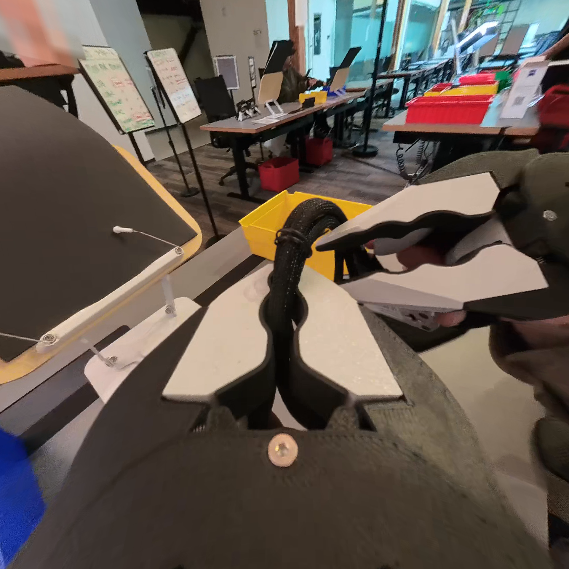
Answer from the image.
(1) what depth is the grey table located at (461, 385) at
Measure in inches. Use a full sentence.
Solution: The grey table located at (461, 385) is at a depth of 14.4in.
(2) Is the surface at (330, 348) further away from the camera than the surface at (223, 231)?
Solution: no
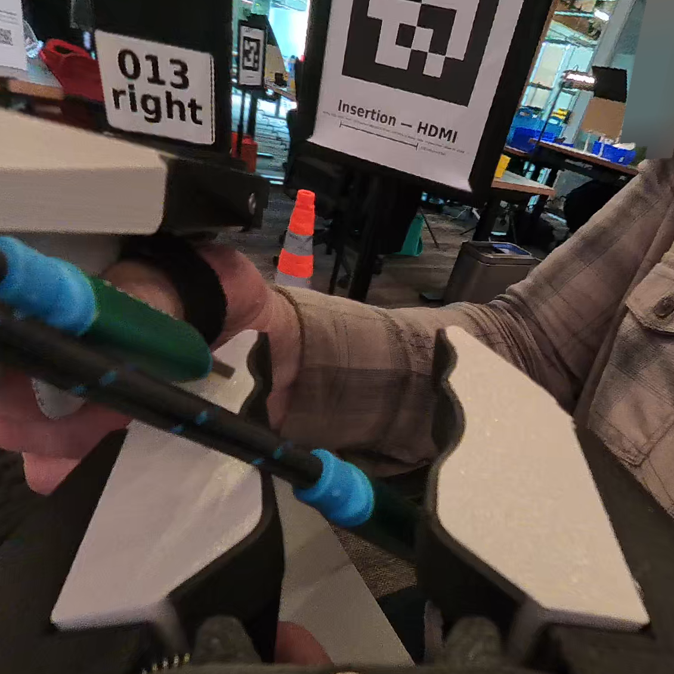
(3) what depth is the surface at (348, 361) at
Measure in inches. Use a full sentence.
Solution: The surface at (348, 361) is at a depth of 10.5in.
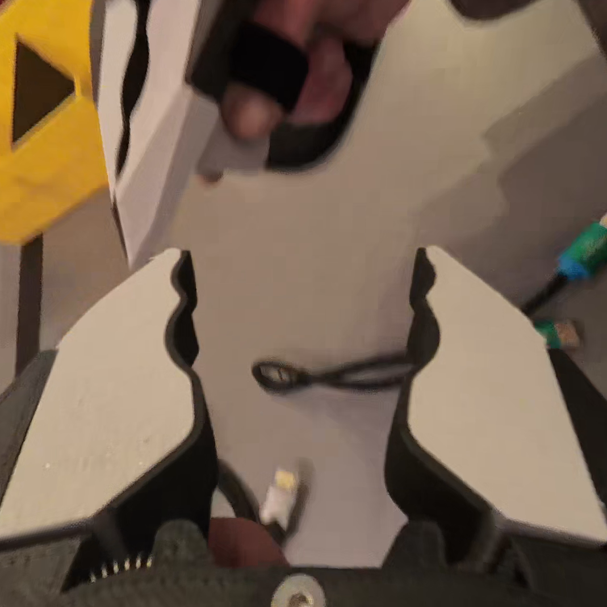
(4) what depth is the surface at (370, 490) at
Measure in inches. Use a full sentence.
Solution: The surface at (370, 490) is at a depth of 11.6in.
